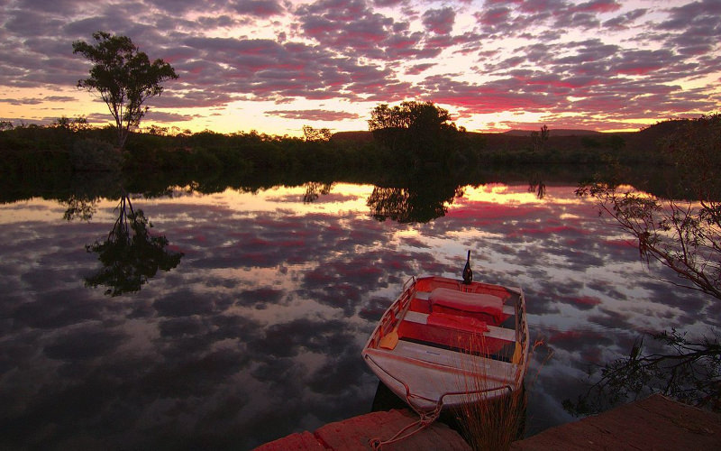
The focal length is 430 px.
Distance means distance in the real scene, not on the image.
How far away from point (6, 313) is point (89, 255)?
5.23 meters

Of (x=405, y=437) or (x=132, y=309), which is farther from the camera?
(x=132, y=309)

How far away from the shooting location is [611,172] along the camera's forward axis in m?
8.90

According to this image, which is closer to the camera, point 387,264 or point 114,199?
point 387,264

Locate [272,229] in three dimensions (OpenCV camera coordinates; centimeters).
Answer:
(-402, 19, 1984)

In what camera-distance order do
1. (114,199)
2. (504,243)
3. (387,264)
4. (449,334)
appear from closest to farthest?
(449,334) → (387,264) → (504,243) → (114,199)

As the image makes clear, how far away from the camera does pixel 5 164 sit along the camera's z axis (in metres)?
43.6

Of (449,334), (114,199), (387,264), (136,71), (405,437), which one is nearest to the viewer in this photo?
(405,437)

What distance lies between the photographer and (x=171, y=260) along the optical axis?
1422 cm

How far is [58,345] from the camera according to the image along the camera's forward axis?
8141 mm

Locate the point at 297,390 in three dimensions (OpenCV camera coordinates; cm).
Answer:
(-98, 257, 680)

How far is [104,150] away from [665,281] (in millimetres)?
53410

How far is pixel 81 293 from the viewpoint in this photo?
10945mm

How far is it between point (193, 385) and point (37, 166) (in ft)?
166

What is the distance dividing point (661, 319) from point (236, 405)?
31.4 ft

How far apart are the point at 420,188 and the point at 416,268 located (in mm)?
29850

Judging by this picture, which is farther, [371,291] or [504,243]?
[504,243]

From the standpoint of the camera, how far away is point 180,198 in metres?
29.9

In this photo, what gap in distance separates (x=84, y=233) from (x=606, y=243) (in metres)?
21.7

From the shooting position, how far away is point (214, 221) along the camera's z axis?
2147cm

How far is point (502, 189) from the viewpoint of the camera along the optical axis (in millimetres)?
41531

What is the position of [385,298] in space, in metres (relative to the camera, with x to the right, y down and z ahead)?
(0.64, 1.86, 11.12)

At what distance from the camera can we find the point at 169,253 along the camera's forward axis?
49.3 ft
